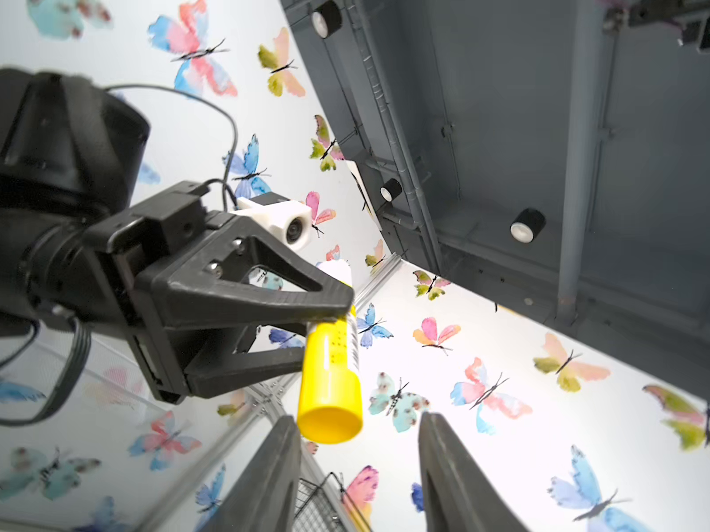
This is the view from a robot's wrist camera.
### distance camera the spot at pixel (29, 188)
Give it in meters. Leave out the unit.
0.139

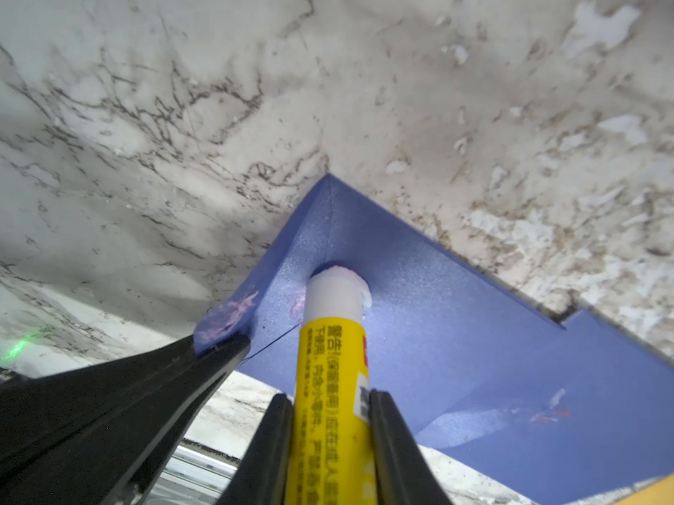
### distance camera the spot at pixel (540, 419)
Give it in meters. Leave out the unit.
0.149

